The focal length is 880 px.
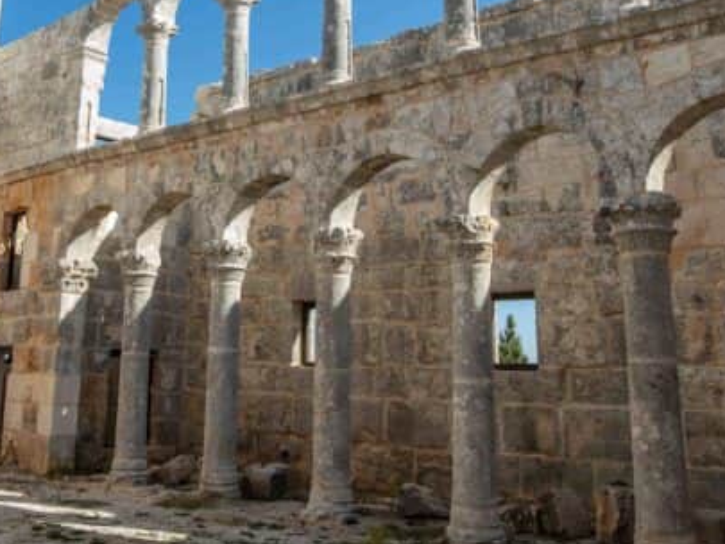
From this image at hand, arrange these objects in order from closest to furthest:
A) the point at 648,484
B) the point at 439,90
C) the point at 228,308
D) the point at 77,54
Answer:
the point at 648,484, the point at 439,90, the point at 228,308, the point at 77,54

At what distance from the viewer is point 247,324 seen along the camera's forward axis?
43.4 feet

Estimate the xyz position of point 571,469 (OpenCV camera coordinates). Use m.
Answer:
(2.18, 2.05, 10.01)

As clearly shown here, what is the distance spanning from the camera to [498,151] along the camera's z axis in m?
8.39

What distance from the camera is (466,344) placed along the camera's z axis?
28.1 ft

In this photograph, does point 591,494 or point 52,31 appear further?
point 52,31

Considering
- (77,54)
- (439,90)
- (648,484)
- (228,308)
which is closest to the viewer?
(648,484)

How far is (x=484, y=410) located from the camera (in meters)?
8.44

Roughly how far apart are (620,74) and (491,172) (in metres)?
1.51

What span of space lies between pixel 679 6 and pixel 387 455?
6.48 metres

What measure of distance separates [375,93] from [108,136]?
7661 mm

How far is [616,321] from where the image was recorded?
980cm

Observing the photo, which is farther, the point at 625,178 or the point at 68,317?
the point at 68,317

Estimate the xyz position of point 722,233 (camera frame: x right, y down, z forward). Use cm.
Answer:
(355, -44, 920)

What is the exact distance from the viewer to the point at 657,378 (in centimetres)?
743

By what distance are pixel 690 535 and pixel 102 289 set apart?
29.8 feet

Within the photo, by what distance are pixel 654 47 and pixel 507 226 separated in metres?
3.45

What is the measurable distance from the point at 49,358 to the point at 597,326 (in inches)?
287

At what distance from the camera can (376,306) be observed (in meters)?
11.6

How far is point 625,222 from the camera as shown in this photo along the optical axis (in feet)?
24.9

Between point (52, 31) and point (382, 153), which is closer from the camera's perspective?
point (382, 153)

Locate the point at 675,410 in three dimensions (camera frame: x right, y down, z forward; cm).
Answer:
(243, 104, 742)

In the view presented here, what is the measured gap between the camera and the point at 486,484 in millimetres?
8361
